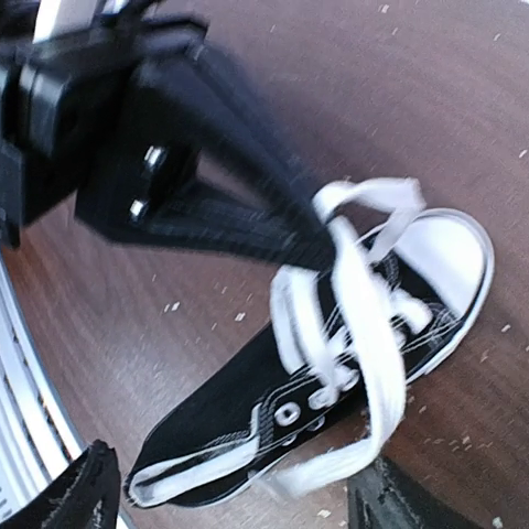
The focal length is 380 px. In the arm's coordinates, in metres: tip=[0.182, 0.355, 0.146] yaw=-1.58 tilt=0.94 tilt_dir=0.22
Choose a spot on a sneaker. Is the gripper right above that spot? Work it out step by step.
Sneaker: pixel (230, 413)
Going straight down, the gripper lands at: (284, 452)
Offset right in the image ≈ -0.030 m
Offset up in the image ≈ 0.022 m
Image right, in the arm's axes = (cos(yaw), sin(yaw)) = (cos(-1.58), sin(-1.58)) = (-0.009, -1.000)
Image up, in the arm's axes = (-sin(yaw), cos(yaw)) = (1.000, -0.009)
Move = offset right × image right + offset up × image up = -0.030 × (-0.009, -1.000) + 0.022 × (1.000, -0.009) = (0.022, 0.030) m
Goal = tip + move = (0.182, 0.355) + (0.022, 0.030) = (0.204, 0.385) m
Distance to move = √(0.022² + 0.030²) = 0.037 m
Lined up (within 0.02 m)? 0.037 ≥ 0.02, so no
